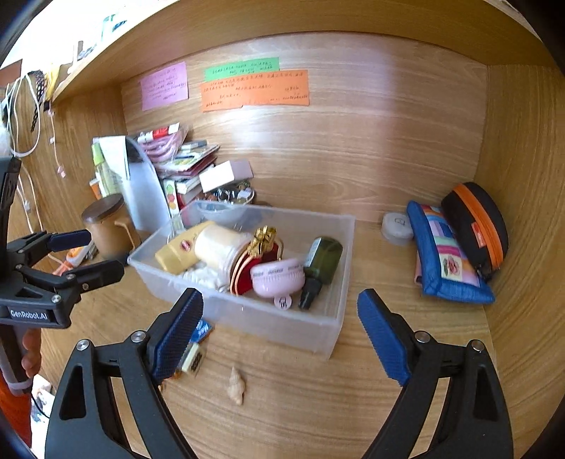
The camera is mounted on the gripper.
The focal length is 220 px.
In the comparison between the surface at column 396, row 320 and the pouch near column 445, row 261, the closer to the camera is the surface at column 396, row 320.
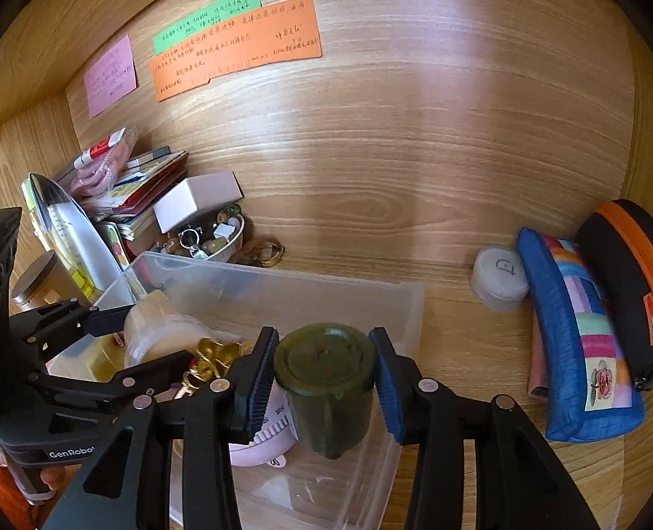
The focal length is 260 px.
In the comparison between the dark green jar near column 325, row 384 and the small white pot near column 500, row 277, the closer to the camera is the dark green jar.
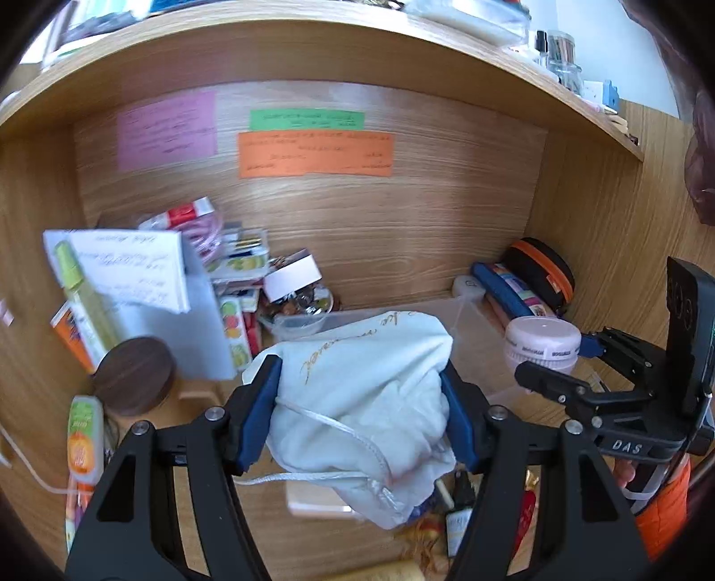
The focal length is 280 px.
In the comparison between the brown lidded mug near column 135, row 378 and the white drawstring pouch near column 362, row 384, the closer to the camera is the white drawstring pouch.
